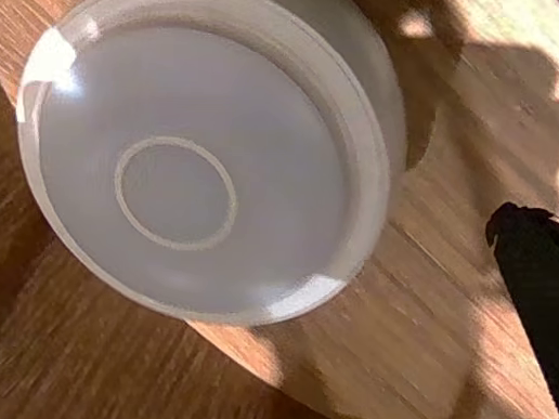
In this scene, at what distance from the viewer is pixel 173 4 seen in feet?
0.396

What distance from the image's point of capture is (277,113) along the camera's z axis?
4.87 inches

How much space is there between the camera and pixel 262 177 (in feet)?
0.426

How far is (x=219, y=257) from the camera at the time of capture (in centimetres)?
14.1

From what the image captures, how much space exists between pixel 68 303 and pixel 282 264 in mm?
87

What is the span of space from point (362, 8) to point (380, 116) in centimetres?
4.9

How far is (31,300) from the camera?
0.188 meters

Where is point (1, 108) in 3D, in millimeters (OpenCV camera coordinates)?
(-83, -30, 198)

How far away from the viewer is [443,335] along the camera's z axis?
0.686ft

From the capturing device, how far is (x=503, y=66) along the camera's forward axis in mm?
168

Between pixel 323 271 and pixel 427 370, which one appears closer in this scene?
pixel 323 271

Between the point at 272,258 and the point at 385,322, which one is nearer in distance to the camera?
the point at 272,258

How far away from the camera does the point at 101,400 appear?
7.46 inches

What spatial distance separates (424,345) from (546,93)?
0.266 feet

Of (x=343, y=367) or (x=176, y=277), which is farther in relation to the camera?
(x=343, y=367)

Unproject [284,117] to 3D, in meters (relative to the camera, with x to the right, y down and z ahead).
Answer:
(0.000, -0.016, 0.124)

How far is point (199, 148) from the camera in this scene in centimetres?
12.8

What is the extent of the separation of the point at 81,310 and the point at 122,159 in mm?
83

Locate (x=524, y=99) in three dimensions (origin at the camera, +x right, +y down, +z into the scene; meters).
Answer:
(0.054, -0.025, 0.170)

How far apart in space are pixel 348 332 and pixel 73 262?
87 millimetres

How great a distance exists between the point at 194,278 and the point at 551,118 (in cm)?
9.0
